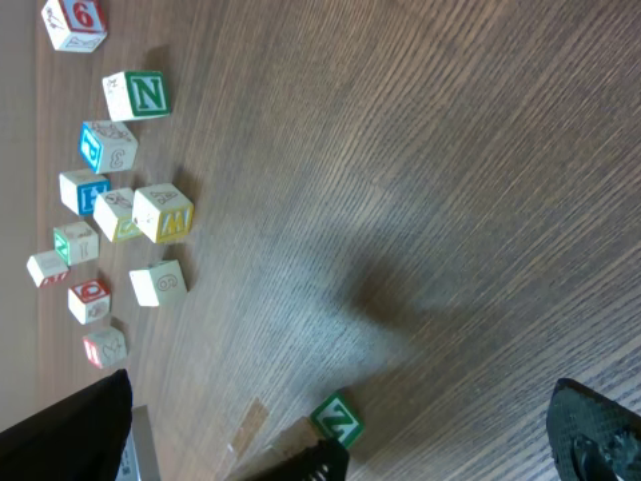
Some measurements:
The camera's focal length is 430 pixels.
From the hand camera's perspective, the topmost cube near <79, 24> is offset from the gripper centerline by 8 centimetres up.
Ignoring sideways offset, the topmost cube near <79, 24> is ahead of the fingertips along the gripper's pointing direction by 28 centimetres.
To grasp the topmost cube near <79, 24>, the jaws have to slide left.
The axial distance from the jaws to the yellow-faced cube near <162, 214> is 21 centimetres.
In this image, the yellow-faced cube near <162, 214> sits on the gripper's left.
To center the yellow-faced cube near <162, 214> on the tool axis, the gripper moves 13 centimetres left and 4 centimetres down.
